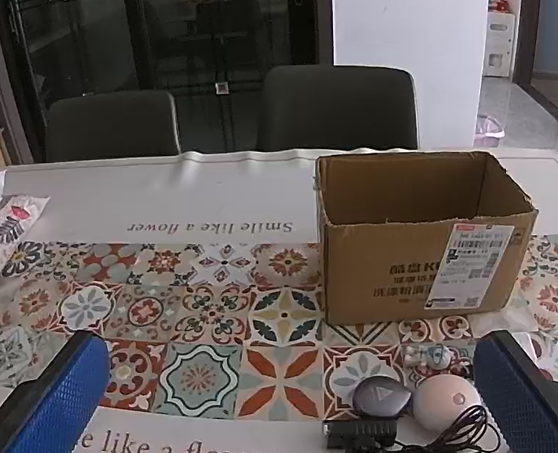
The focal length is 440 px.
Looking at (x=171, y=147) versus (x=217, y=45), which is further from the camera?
(x=217, y=45)

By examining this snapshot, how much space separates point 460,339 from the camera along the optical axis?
0.49 metres

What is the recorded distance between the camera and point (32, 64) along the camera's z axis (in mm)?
1795

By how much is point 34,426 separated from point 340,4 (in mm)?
1637

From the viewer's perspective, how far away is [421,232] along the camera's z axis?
0.43m

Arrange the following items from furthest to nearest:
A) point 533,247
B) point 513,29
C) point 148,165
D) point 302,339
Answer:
point 513,29 → point 148,165 → point 533,247 → point 302,339

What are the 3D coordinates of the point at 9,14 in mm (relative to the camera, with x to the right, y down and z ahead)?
(-1266, -968, 1607)

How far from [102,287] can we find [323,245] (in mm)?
340

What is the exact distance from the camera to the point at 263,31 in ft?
5.34

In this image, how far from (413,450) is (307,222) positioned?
1.339ft

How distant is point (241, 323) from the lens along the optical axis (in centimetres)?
54.0

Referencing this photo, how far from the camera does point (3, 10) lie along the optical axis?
1578 millimetres

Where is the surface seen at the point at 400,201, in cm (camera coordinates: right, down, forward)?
(16.2, -3.3, 57.7)

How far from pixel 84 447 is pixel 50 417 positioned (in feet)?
1.33

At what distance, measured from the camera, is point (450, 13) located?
1.43 meters

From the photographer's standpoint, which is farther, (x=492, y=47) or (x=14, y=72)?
(x=492, y=47)

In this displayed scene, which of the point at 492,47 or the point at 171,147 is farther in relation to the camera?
the point at 492,47

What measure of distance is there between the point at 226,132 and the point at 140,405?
1.59 m

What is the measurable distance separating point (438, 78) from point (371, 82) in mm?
759

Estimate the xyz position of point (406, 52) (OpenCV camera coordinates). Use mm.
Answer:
(481, -659, 1540)

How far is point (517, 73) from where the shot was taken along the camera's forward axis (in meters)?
3.35

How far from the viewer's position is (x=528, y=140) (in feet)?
8.17

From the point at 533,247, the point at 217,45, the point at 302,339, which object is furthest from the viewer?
the point at 217,45
